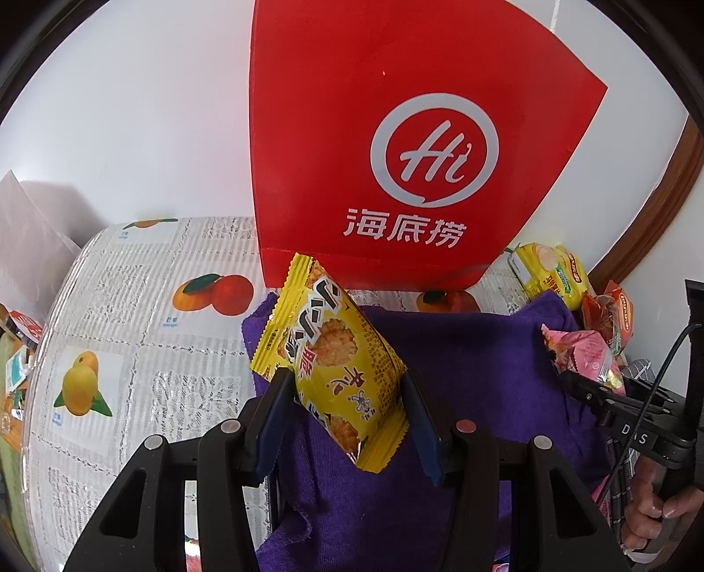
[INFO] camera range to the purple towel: 14.4 cm
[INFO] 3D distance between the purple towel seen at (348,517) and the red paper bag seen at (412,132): 24.5 cm
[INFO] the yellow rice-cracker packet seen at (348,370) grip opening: 4.2 cm
